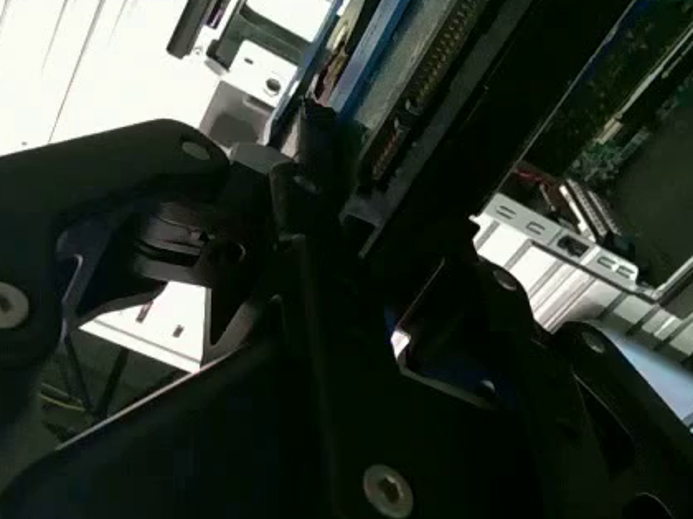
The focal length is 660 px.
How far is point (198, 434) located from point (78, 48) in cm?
50.6

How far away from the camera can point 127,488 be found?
0.062 m

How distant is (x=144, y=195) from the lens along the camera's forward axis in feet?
0.315

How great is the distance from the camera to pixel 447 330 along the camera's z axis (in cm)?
12.1

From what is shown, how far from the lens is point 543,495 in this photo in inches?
3.00

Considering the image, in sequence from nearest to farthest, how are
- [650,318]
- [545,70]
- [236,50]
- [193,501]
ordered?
[193,501]
[545,70]
[236,50]
[650,318]

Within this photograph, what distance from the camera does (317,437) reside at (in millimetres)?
70

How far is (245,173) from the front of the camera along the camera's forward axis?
0.115 m

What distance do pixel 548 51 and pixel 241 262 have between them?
2.41 inches

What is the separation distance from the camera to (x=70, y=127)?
539 millimetres

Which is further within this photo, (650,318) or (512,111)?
(650,318)

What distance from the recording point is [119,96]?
0.522m

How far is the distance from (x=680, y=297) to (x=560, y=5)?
37.7 cm

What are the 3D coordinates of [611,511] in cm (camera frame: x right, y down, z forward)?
(3.1, 2.9, 7.9)

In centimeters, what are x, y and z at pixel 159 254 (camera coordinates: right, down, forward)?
(-3.1, -0.1, 10.6)

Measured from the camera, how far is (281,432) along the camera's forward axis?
0.075 meters

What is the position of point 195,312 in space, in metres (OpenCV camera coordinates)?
(-0.152, 0.053, 0.661)

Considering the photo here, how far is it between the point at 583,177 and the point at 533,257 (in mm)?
102

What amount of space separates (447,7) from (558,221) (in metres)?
0.302

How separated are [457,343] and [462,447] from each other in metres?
0.038

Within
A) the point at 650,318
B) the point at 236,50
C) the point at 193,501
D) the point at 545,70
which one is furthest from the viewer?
the point at 650,318

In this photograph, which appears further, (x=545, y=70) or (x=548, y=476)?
(x=545, y=70)

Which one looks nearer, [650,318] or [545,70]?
[545,70]
